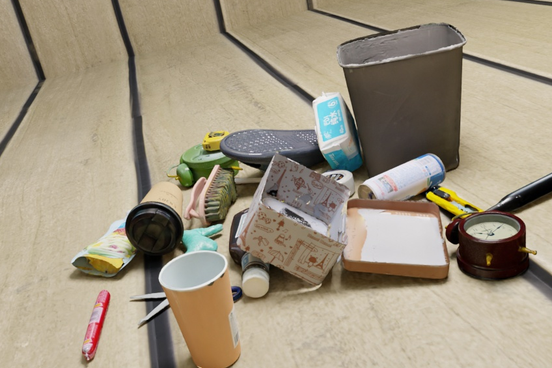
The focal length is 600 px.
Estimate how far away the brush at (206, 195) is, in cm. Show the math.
Opposite edges: (226, 168), (205, 226)
Actual span across the line of sight: about 10.8 cm
Span in pixels = sqrt((226 - 205)^2 + (226 - 168)^2) = 62 px
Depth = focal length * actual span / span in pixels = 600 * 10.8 / 62 = 104.5 cm
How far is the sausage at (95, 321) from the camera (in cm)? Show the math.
Opposite edges: (105, 289), (85, 360)
Actual span across the line of sight: about 10.0 cm
Span in pixels = sqrt((105 - 85)^2 + (360 - 289)^2) = 74 px
Depth = focal length * actual span / span in pixels = 600 * 10.0 / 74 = 81.1 cm
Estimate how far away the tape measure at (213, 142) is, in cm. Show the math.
Opposite edges: (203, 148), (229, 132)
Actual span across the line of sight: about 6.1 cm
Span in pixels = sqrt((229 - 203)^2 + (148 - 132)^2) = 31 px
Depth = focal length * actual span / span in pixels = 600 * 6.1 / 31 = 118.1 cm
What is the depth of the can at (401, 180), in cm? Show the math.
Opposite edges: (360, 198), (442, 161)
Actual span across the line of sight: about 14.2 cm
Span in pixels = sqrt((442 - 360)^2 + (198 - 161)^2) = 90 px
Depth = focal length * actual span / span in pixels = 600 * 14.2 / 90 = 94.7 cm
